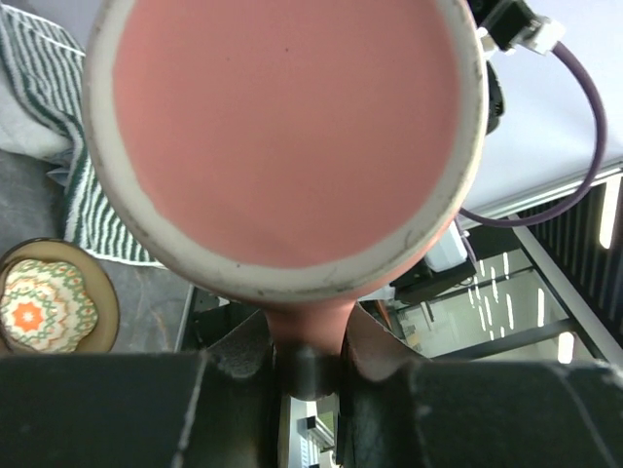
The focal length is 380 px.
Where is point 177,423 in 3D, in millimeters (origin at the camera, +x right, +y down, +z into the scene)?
(-11, 15, 31)

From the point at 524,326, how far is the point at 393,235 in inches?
179.21

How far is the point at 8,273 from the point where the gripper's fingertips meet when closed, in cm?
31.7

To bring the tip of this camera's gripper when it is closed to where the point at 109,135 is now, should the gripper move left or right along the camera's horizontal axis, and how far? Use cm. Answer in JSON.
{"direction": "left", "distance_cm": 3.4}

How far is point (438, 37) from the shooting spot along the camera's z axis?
0.07 metres

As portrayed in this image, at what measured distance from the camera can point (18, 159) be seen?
1.416ft

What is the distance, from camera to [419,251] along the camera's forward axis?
6.4cm

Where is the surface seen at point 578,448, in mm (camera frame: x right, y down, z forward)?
(20, 17, 29)

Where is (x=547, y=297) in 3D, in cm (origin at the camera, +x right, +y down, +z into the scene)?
(240.5, 65.1, 394.8)

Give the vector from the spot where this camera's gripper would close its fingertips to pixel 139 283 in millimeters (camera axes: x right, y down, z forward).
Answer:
(-258, 51, 408)

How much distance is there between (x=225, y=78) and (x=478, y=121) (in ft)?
0.15

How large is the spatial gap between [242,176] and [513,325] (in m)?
4.55

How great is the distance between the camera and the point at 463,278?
0.55 meters

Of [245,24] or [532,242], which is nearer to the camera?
[245,24]

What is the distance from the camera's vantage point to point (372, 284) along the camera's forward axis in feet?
0.21

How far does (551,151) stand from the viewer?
0.87 m

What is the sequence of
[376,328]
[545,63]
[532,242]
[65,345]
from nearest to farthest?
[376,328] < [65,345] < [545,63] < [532,242]

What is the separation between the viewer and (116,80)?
0.07 meters

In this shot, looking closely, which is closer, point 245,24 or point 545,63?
point 245,24

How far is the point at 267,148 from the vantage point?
6.6cm

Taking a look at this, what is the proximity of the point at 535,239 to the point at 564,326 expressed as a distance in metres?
0.92

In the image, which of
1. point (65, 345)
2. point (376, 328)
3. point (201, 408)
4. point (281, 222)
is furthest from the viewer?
point (65, 345)

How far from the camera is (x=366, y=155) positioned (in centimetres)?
6.5

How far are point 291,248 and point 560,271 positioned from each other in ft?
14.84

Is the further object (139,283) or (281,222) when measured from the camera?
(139,283)

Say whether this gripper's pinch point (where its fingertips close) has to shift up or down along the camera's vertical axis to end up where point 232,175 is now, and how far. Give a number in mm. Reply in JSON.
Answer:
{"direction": "up", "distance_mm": 29}

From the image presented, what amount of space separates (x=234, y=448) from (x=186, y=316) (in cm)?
65.0
